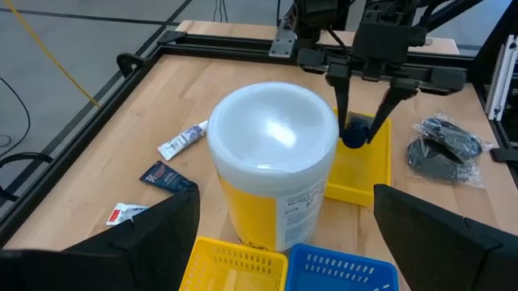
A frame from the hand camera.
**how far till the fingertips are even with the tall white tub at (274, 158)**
Close to 8 cm.

